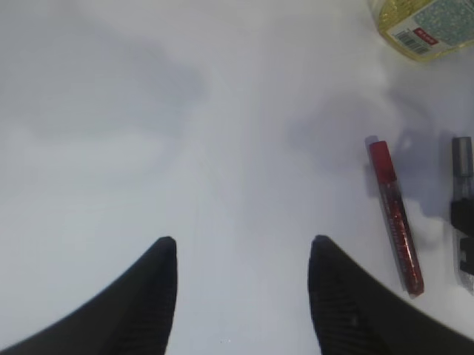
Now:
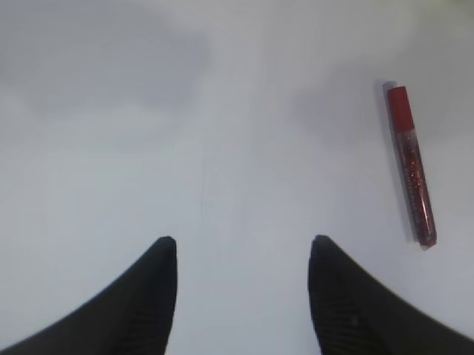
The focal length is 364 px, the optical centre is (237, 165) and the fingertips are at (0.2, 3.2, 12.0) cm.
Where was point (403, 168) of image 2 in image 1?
[388, 218]
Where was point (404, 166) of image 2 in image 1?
[389, 216]
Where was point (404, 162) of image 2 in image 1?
[388, 212]
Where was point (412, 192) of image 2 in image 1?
[397, 241]
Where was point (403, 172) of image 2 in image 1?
[388, 222]
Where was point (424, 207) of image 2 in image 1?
[409, 256]
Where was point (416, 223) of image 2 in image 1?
[403, 272]
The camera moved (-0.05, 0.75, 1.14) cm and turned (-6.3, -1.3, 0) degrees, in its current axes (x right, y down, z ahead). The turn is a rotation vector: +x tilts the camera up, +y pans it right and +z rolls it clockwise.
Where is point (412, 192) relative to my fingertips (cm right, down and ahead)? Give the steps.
Match in image 1: (397, 241)
Lens distortion: small
Without the rotation = (397, 241) rotated by (6.3, 1.3, 0) degrees = (404, 201)
Parallax in y = 201 − 192 = 9 px, too small to triangulate
Depth by eye ≈ 27.9 cm
Right of the camera = (x − centre x) × depth / focal length = (412 − 237) × 27.9 / 364 = 13.4 cm
Down from the camera = (y − centre y) × depth / focal length = (192 − 165) × 27.9 / 364 = 2.1 cm
Offset = (right, down, depth) − fingertips = (13.4, 2.1, 27.9) − (0.2, 3.2, 12.0) = (13.2, -1.1, 15.9) cm
Would closing now pinch that exact spot? no
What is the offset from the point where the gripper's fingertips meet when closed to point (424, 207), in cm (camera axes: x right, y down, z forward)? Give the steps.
Match in image 1: (409, 256)
Lens distortion: small
Without the rotation = (409, 256) rotated by (6.3, 1.3, 0) degrees = (415, 215)
Parallax in x = 415 − 424 = -9 px, too small to triangulate
Depth by eye ≈ 27.8 cm
Right of the camera ≈ 14.1 cm
Down from the camera ≈ 3.2 cm
Offset = (right, down, depth) − fingertips = (14.1, 3.2, 27.8) − (0.2, 3.2, 12.0) = (13.9, 0.0, 15.8) cm
Would closing now pinch that exact spot? no
